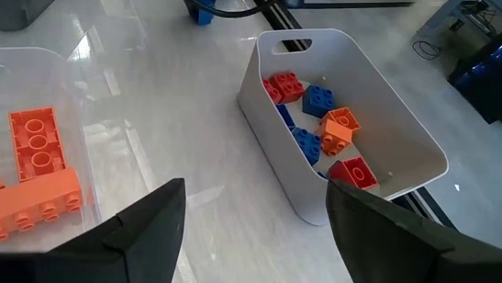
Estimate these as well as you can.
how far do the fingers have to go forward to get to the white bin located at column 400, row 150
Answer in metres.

0.20 metres in the pointing direction.

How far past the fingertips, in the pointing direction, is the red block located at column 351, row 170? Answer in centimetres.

Looks like 16 centimetres.

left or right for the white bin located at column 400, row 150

From what I can see, right.

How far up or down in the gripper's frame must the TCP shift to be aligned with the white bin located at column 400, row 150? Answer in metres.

The gripper should go 0.06 metres down.

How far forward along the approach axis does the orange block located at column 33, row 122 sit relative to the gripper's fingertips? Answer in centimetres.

12 centimetres forward.

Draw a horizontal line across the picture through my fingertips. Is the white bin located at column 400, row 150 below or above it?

In the picture, the white bin located at column 400, row 150 is above the fingertips.

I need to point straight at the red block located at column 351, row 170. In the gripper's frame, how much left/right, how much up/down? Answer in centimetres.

It's 11 centimetres right and 7 centimetres down in the gripper's frame.

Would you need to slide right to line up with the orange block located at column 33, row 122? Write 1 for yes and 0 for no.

0

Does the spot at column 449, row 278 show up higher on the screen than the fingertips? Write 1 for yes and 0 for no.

0.

